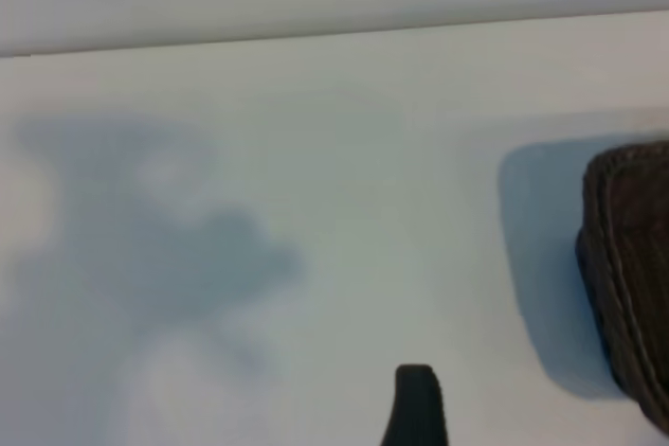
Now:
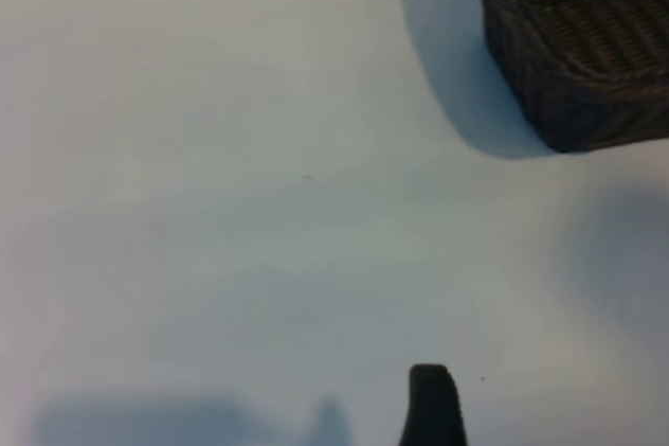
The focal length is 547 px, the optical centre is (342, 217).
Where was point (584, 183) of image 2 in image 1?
[650, 434]
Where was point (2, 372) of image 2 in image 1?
out of view
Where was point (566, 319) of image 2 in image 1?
out of view
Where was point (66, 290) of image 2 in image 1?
out of view
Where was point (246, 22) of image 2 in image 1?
[336, 175]
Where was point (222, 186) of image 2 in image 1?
[303, 388]
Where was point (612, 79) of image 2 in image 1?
out of view
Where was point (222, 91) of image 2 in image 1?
[308, 265]
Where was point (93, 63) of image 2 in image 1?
[179, 211]
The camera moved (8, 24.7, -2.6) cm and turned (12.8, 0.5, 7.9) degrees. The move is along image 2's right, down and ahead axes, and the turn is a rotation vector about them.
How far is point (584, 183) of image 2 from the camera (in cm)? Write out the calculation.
Match in image 1: (650, 434)
Lens distortion: small
With the camera's turn undone = (650, 434) rotated by (-12.8, -0.5, -7.9) degrees = (718, 538)
Parallax in y = 538 - 183 = 355 px
Pixels from centre = 538 - 217 = 321 px
Depth = (focal length * move down - pixels from centre * move ahead) / parallax = (547 * 24.7 - 321 * (-2.6)) / 355 = (13510.9 - (-834.6)) / 355 = 14345.5 / 355 = 40.4 cm
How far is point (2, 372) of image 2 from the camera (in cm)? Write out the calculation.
Match in image 1: out of view, so can't triangulate
Depth by eye: about 32.7 cm
